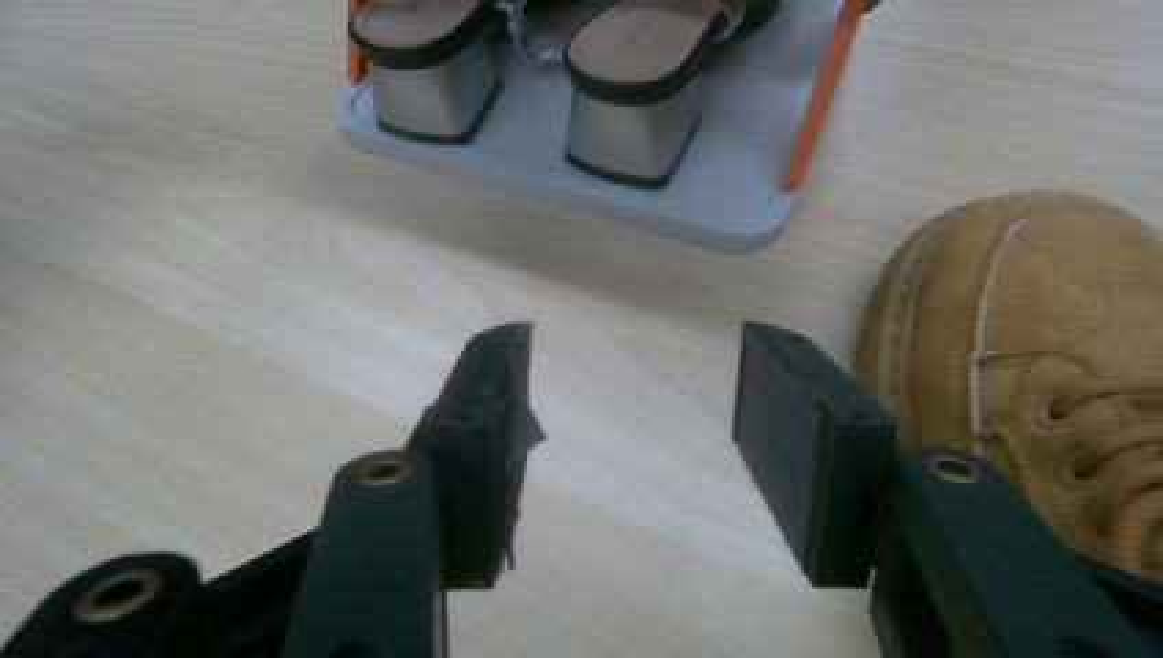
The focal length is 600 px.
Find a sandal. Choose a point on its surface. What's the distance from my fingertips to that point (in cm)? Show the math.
Where the fingertips would meet: pixel (627, 363), depth ≈ 11.2 cm
Sandal: pixel (418, 37), depth ≈ 24.9 cm
Forward = object depth - fingertip depth = 24.9 - 11.2 = 13.7 cm
Right of the fingertips ≈ -7.7 cm
Down from the fingertips ≈ -12.9 cm
Total distance = sqrt(forward^2 + right^2 + down^2) = sqrt(13.7^2 + (-7.7)^2 + (-12.9)^2) = 20.3 cm
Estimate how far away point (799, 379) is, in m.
0.08
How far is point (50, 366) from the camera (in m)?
0.26
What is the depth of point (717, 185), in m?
0.26
